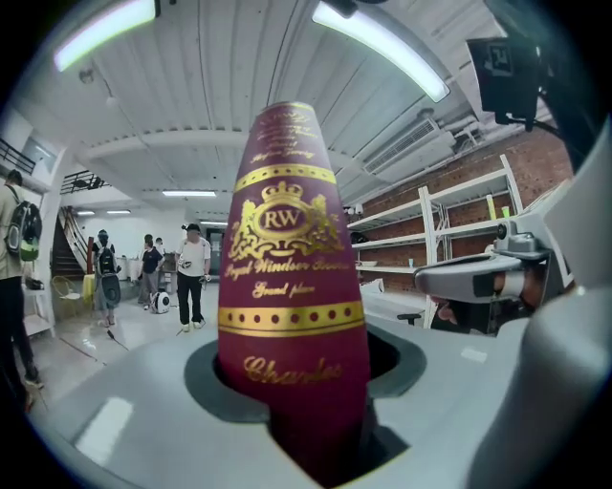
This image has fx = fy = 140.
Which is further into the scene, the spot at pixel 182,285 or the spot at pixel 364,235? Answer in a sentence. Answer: I think the spot at pixel 364,235.
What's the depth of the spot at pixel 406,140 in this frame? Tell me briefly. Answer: Around 1.45 m.
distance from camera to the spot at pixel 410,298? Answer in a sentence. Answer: Its depth is about 1.72 m.
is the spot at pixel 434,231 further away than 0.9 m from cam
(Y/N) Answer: Y
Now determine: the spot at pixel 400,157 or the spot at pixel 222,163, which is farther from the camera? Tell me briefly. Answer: The spot at pixel 222,163.
